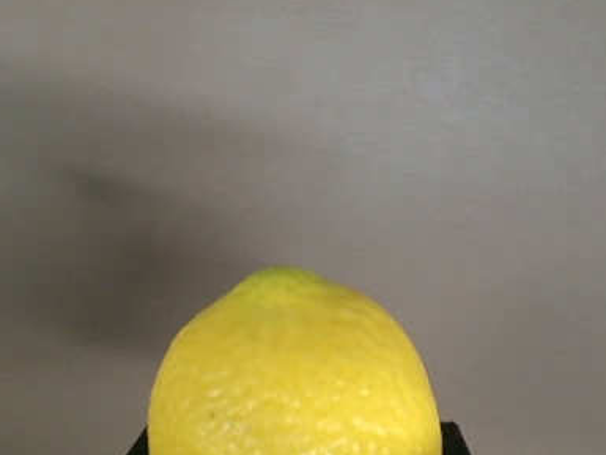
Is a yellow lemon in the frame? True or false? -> True
